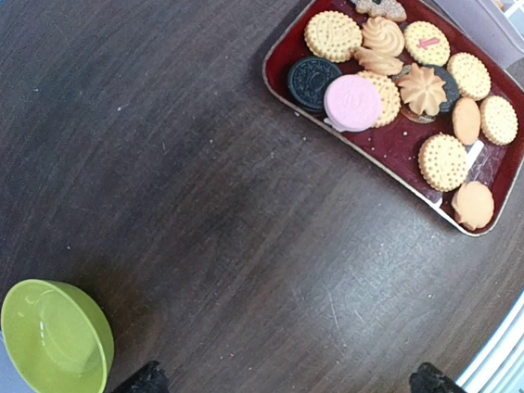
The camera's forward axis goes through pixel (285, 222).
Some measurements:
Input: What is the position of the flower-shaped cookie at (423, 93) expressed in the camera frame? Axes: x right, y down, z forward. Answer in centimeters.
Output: (11.1, -10.5, 22.0)
